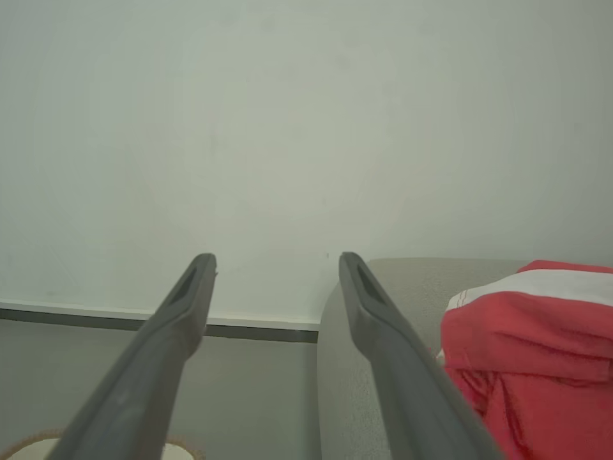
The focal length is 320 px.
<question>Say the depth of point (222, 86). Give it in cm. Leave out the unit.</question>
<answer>52.9</answer>
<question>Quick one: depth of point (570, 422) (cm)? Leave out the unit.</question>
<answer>18.5</answer>
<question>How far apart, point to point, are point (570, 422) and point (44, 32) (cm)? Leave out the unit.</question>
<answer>81.0</answer>
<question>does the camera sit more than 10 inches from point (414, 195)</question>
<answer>Yes.</answer>
